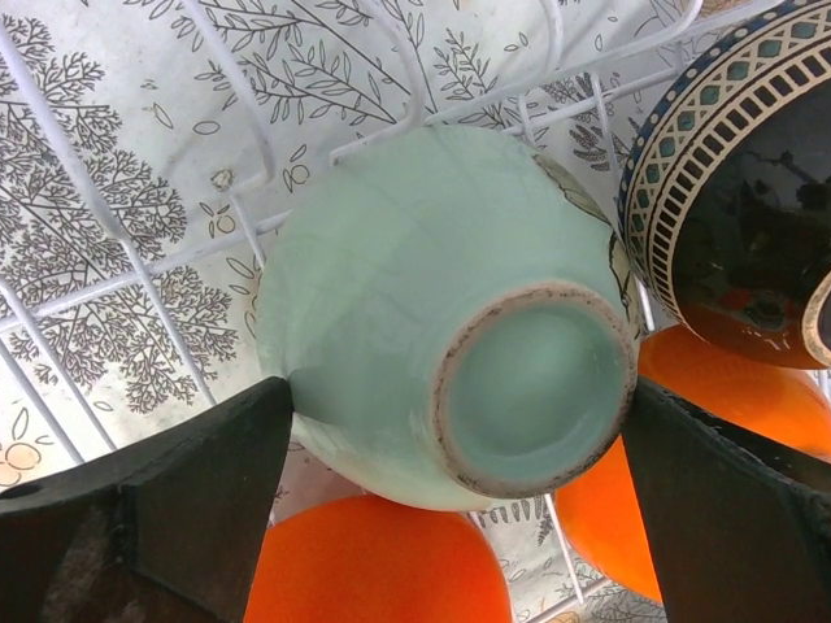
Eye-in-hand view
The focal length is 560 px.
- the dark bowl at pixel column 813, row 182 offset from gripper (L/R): right 0.08 meters
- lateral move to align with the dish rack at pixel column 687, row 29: right 0.09 meters
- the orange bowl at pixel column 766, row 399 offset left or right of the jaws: right 0.10 meters
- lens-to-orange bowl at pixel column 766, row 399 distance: 0.19 meters
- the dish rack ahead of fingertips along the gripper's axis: 0.14 meters
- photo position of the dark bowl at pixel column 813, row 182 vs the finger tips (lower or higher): higher
